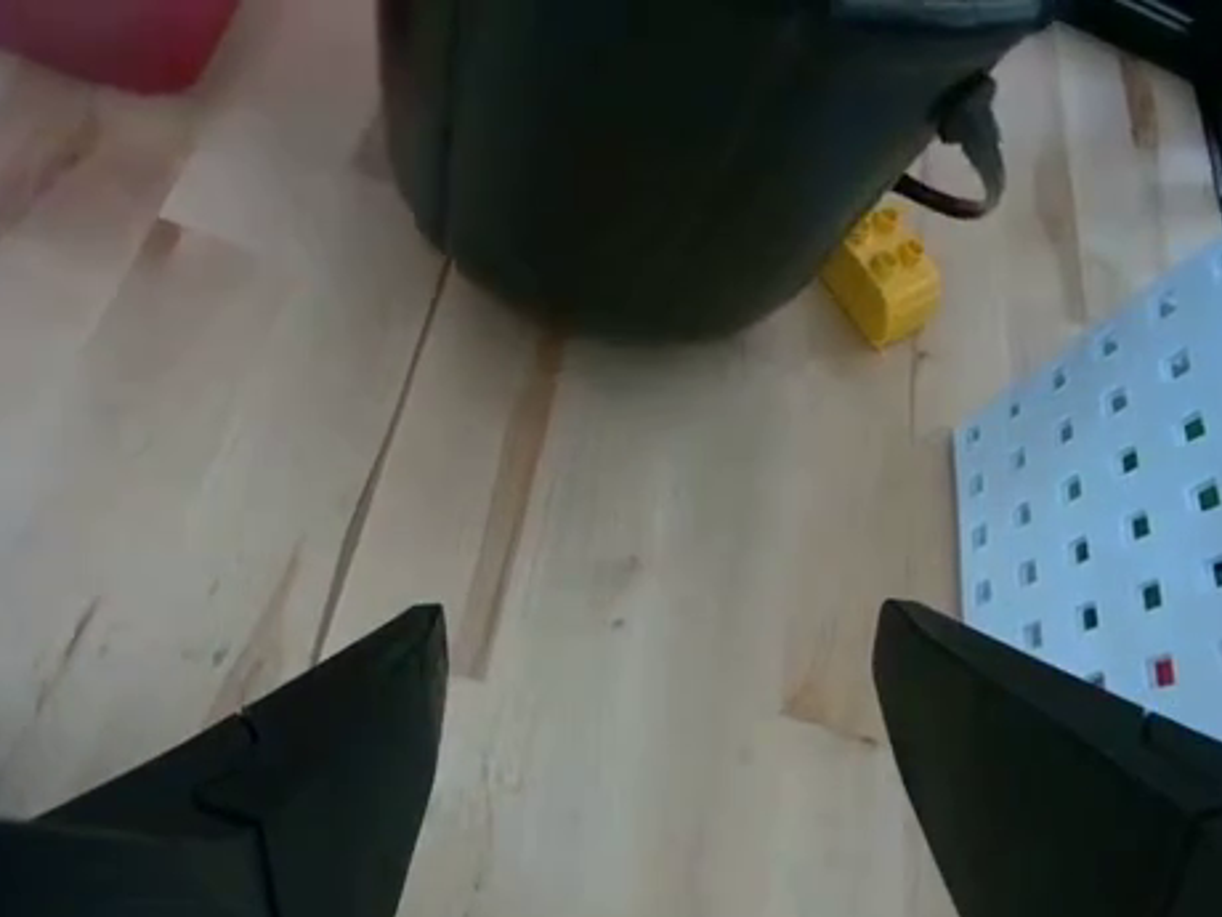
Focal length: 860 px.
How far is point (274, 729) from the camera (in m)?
0.071
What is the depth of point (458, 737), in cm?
22.4
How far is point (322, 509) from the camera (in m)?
0.237
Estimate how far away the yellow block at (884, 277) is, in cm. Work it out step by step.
Physical span ≈ 3.7 cm
Endpoints: (846, 308), (923, 248)
Span in the image = √((923 - 846)² + (308 - 248)²) = 98 px
Depth = focal length · physical span / span in the image = 860 · 3.7 / 98 = 32.5 cm
